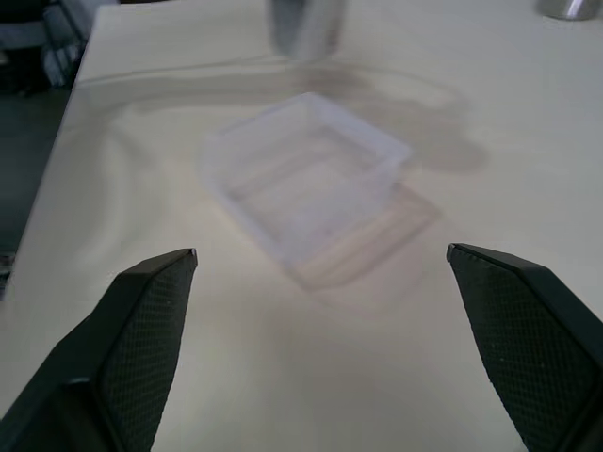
Give me the range from the camera to the spot at [153, 335]. Tell me briefly.
Answer: Its depth is about 7.2 centimetres.
Give me the range from the camera to the spot at [321, 150]. Tell me briefly.
Answer: Its depth is about 30.5 centimetres.
Give me the range from the camera to the spot at [551, 310]. Tell me briefly.
Answer: Its depth is about 6.5 centimetres.
